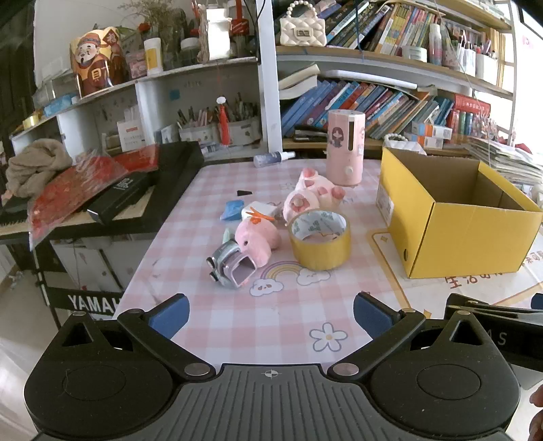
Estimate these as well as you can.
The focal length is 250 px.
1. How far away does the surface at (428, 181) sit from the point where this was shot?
17in.
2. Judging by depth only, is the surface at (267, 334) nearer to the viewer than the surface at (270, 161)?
Yep.
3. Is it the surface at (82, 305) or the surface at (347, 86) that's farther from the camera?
The surface at (82, 305).
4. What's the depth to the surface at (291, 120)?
29in.
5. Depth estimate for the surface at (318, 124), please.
29in.
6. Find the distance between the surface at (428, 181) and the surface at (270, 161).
16in.
